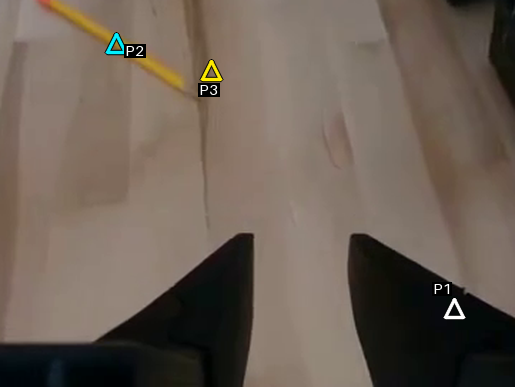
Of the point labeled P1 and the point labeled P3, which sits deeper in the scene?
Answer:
The point labeled P3.
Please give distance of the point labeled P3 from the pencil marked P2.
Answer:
0.078 meters.
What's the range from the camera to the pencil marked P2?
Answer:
0.339 meters.
